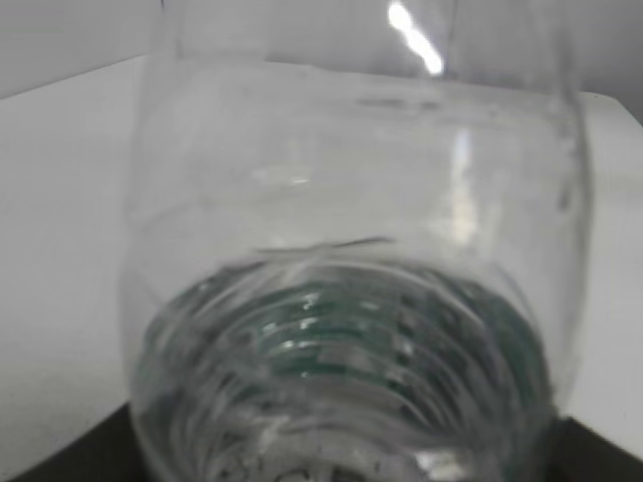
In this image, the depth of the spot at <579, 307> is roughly 255 millimetres.
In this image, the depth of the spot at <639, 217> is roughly 331 millimetres.
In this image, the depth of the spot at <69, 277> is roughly 236 millimetres.
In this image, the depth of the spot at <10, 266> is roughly 241 millimetres.
